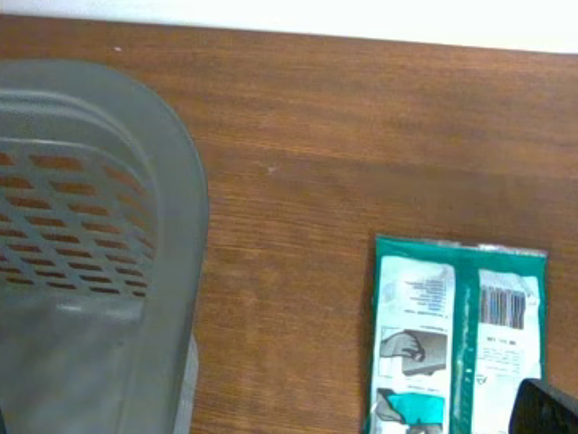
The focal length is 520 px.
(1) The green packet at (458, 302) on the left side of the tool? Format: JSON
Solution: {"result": false}
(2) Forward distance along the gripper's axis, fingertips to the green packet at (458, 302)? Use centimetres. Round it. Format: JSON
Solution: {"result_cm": 28}
